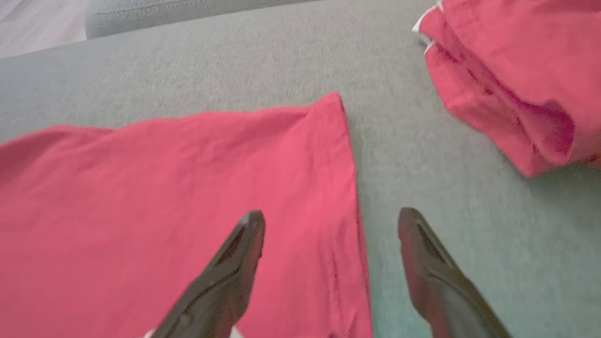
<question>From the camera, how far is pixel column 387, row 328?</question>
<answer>About 12.6 cm.</answer>
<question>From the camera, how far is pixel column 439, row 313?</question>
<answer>About 7.1 cm.</answer>
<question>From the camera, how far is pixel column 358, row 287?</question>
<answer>About 12.9 cm.</answer>
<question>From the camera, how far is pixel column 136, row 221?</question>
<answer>About 17.1 cm.</answer>
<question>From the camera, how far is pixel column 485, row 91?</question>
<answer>About 17.6 cm.</answer>
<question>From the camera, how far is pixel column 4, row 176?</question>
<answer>About 19.8 cm.</answer>
